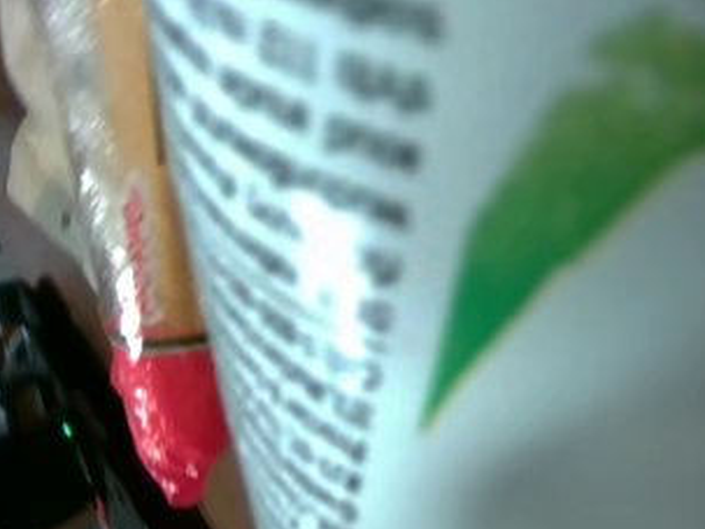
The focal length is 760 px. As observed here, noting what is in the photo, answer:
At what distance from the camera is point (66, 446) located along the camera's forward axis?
0.471m

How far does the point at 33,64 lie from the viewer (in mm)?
315

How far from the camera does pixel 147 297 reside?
0.237m

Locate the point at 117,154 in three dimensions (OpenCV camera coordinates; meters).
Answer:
(-0.066, -0.031, 0.223)

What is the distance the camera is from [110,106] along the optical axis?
0.716ft

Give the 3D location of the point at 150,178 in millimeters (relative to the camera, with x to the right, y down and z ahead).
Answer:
(-56, -24, 221)

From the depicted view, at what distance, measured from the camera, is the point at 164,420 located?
0.261 m

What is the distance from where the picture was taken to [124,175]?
0.737 ft

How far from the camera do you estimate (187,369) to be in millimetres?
250

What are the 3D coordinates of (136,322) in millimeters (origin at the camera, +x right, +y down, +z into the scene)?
(-66, 18, 243)

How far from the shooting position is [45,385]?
0.507 metres

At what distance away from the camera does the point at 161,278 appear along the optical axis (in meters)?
0.233

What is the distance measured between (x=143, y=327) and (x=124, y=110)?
6.7 centimetres
